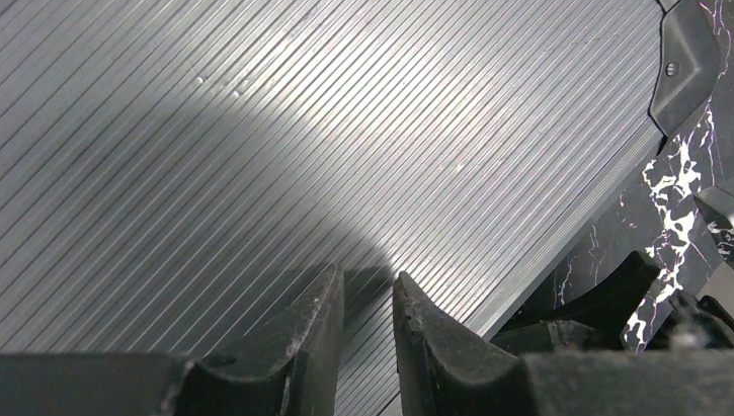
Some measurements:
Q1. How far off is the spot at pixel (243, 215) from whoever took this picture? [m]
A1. 0.138 m

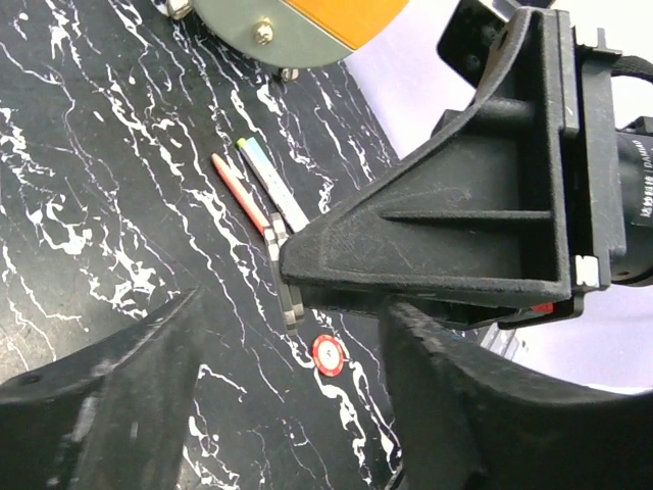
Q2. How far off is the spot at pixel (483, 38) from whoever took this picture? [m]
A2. 0.210 m

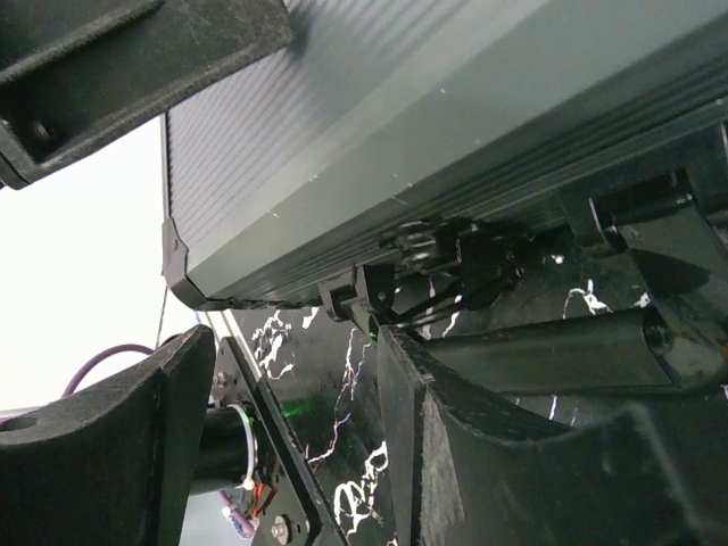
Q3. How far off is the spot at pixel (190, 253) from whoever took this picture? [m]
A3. 0.228 m

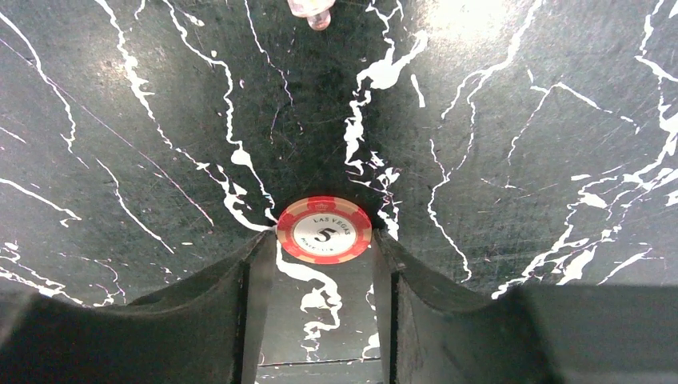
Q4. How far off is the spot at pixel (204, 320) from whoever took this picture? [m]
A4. 0.071 m

